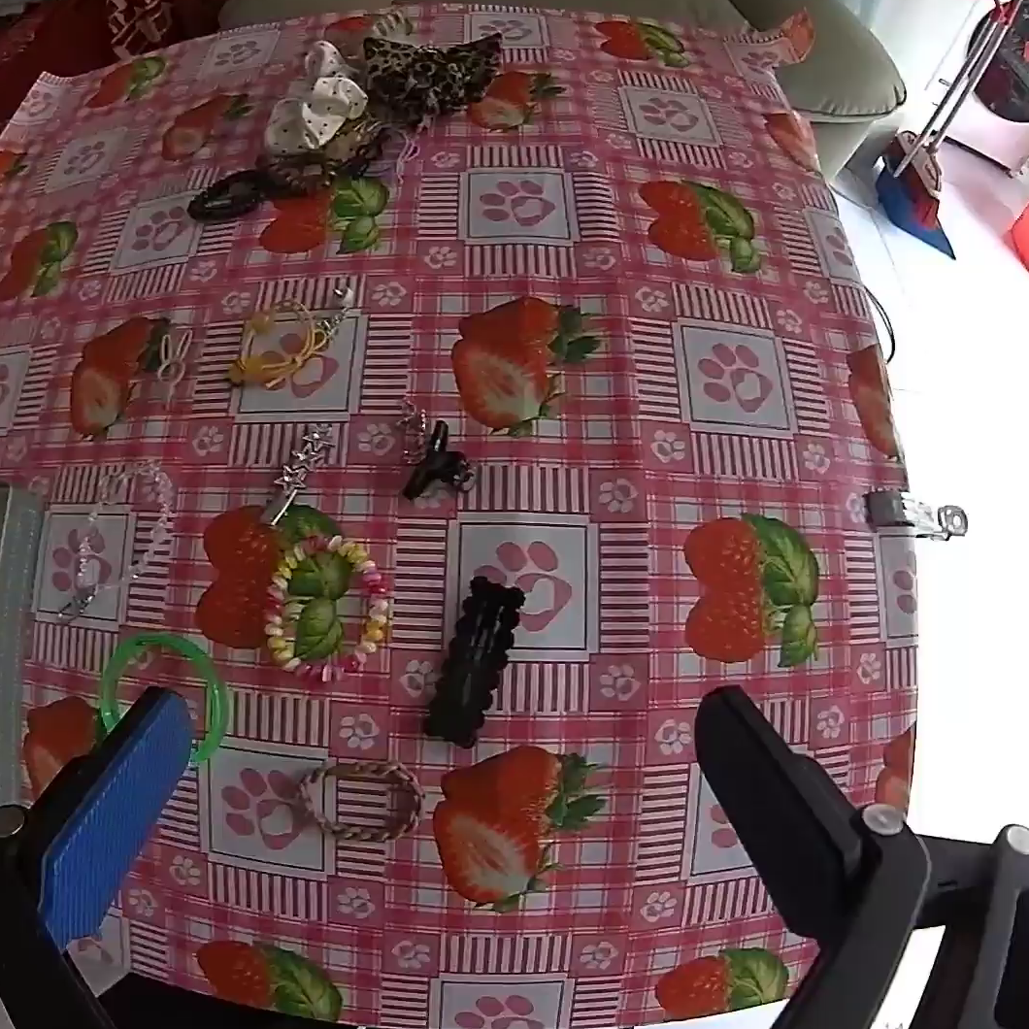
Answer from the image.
gripper opening for the black hair clip at pixel (477, 656) = 2.8 cm.
max dimension of the black hair clip at pixel (477, 656) = 8.0 cm.
